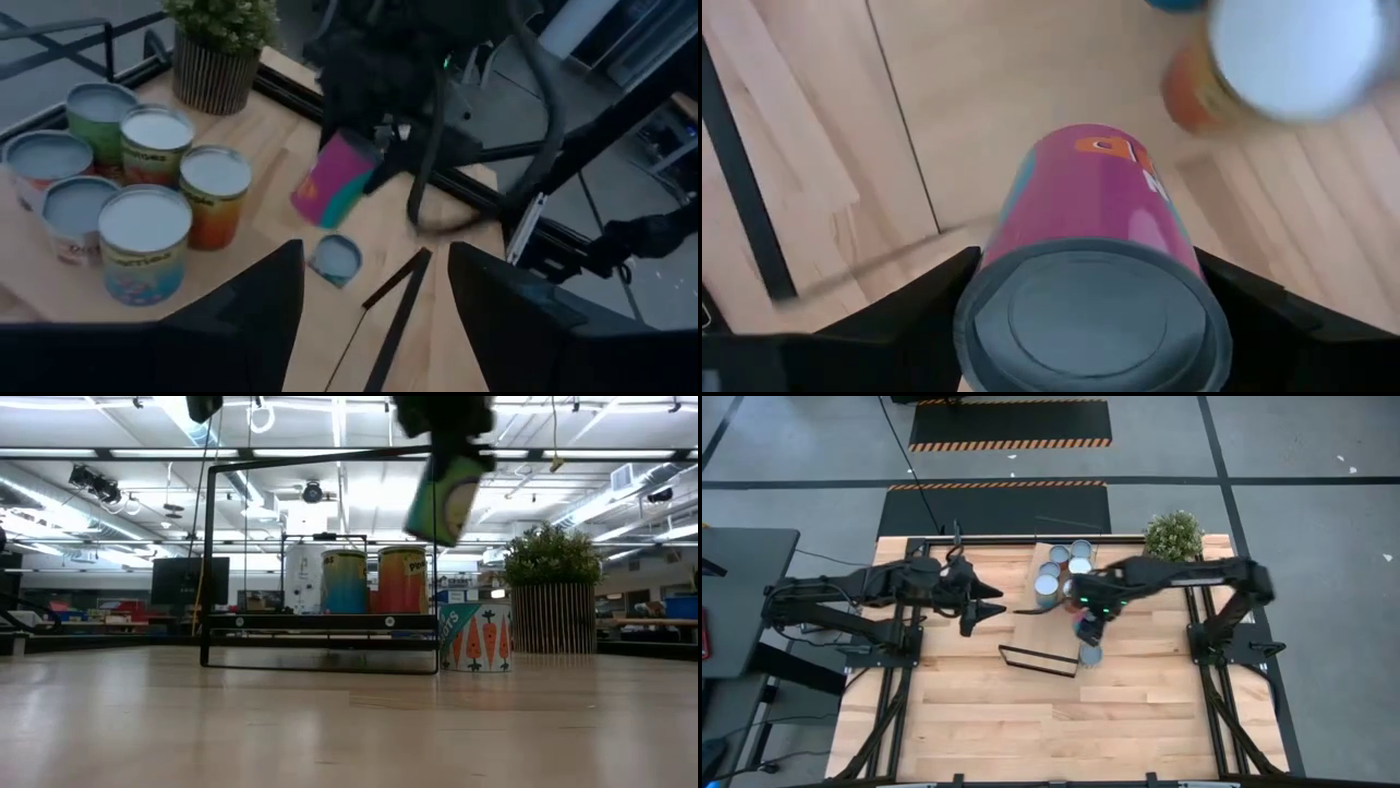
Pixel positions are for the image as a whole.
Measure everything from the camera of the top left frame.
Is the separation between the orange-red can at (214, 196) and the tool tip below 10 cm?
no
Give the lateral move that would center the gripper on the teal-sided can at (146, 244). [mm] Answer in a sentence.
Measured left/right from the fingertips, the teal-sided can at (146, 244) sits 167 mm to the left.
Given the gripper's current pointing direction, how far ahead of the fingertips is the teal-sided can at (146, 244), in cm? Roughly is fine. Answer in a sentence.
Only counting the approach direction, the teal-sided can at (146, 244) is forward of the fingertip plane by 14 cm.
